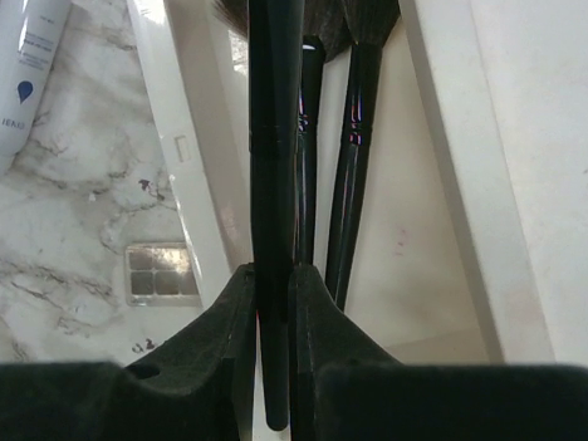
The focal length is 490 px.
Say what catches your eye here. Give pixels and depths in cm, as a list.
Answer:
- open cream drawer (180, 93): 17.3 cm

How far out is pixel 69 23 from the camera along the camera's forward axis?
1.288 feet

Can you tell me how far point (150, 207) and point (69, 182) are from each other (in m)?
0.070

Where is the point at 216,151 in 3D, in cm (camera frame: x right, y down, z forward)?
(-3.1, -2.8, 20.0)

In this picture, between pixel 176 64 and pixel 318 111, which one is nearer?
pixel 176 64

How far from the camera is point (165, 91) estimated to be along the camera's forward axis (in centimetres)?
17.3

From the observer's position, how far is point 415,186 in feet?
0.775

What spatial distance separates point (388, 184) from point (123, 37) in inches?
10.75

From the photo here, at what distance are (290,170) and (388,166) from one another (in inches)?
5.01

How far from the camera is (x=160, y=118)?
175mm

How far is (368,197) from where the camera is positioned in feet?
0.782

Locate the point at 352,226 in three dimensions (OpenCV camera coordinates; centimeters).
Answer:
(2.7, 0.3, 22.9)

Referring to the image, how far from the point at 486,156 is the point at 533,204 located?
0.027 meters

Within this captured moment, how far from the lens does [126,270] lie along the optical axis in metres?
0.413

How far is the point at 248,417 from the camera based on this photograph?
0.338 feet

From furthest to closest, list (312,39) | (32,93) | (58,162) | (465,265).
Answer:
1. (58,162)
2. (32,93)
3. (312,39)
4. (465,265)

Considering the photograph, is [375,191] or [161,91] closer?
[161,91]

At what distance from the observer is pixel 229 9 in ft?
0.743
